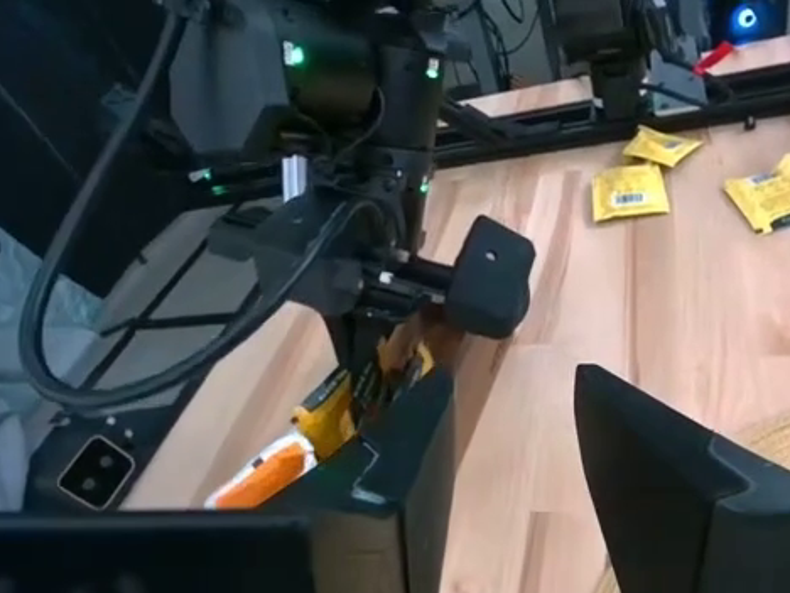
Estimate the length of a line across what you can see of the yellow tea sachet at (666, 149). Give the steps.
Physical size ≈ 5.3 cm
Opposite edges: (632, 140), (687, 155)
Size in pixels = sqrt((687 - 632)^2 + (155 - 140)^2) = 57 px
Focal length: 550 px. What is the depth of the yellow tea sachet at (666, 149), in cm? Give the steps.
Depth = focal length * physical size / size in pixels = 550 * 5.3 / 57 = 51.1 cm
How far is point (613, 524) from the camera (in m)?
0.09
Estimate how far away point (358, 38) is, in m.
0.23
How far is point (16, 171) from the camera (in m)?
2.36
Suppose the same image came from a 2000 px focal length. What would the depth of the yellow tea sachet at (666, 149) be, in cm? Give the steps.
Depth = focal length * physical size / size in pixels = 2000 * 5.3 / 57 = 186.0 cm
